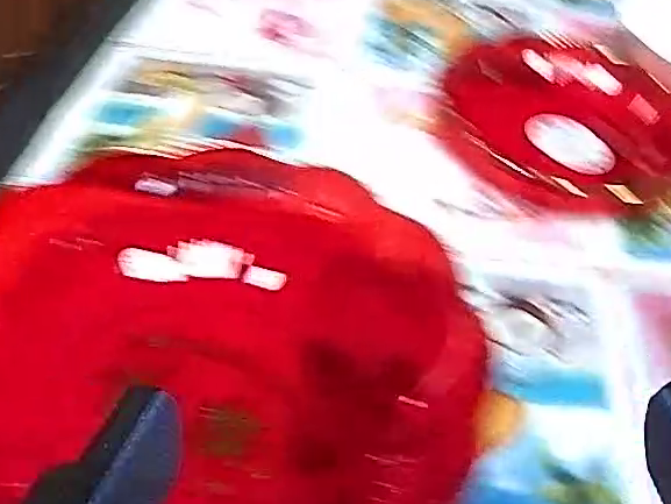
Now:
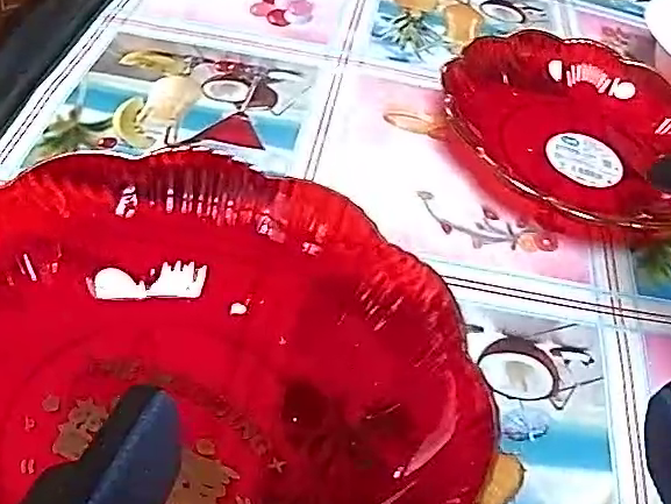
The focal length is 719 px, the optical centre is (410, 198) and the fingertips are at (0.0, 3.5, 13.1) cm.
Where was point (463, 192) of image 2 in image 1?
[460, 178]
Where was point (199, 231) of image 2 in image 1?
[222, 219]
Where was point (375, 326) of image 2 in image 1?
[387, 294]
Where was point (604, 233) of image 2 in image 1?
[593, 207]
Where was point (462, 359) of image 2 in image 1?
[468, 319]
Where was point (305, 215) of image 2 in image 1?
[320, 203]
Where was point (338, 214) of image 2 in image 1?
[350, 201]
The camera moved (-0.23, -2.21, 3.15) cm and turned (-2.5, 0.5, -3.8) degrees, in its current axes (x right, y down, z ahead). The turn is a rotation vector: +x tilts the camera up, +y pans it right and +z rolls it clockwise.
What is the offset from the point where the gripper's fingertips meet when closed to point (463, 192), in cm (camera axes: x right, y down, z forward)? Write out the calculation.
Match in image 1: (460, 178)
Lens distortion: small
With the camera's turn undone = (460, 178) rotated by (2.5, -0.5, 3.8) degrees = (456, 150)
Parallax in y = 150 - 192 = -42 px
Pixels from centre = 150 - 198 = -48 px
Depth = (focal length · move down - pixels from centre · move ahead) / parallax = (719 · (-2.21) - (-48) · 3.15) / (-42) = (-1588.99 - (-151.2)) / (-42) = -1437.79 / (-42) = 34.2 cm
Right of the camera = (x - centre x) · depth / focal length = (463 - 410) · 34.2 / 719 = 2.5 cm
Down from the camera = (y - centre y) · depth / focal length = (192 - 198) · 34.2 / 719 = -0.3 cm
Offset = (right, down, depth) - fingertips = (2.5, -0.3, 34.2) - (0.0, 3.5, 13.1) = (2.5, -3.8, 21.1) cm
Between the fingers? no
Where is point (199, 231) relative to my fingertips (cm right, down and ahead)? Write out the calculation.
Match in image 1: (222, 219)
Lens distortion: small
With the camera's turn undone = (222, 219) rotated by (2.5, -0.5, 3.8) degrees = (215, 175)
Parallax in y = 175 - 231 = -56 px
Pixels from centre = 175 - 198 = -23 px
Depth = (focal length · move down - pixels from centre · move ahead) / parallax = (719 · (-2.21) - (-23) · 3.15) / (-56) = (-1588.99 - (-72.45)) / (-56) = -1516.54 / (-56) = 27.1 cm
Right of the camera ≈ -8.2 cm
Down from the camera ≈ 1.3 cm
Offset = (right, down, depth) - fingertips = (-8.2, 1.3, 27.1) - (0.0, 3.5, 13.1) = (-8.2, -2.2, 14.0) cm
Between the fingers? no
